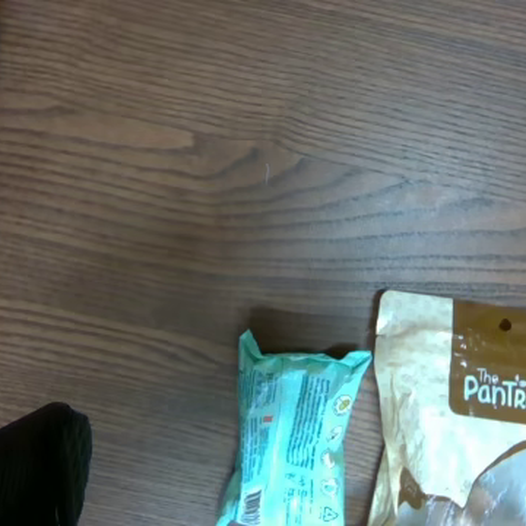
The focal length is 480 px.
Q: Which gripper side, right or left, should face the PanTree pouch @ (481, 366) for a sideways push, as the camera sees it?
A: Right
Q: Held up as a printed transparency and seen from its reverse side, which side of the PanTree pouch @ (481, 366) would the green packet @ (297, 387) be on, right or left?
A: Right
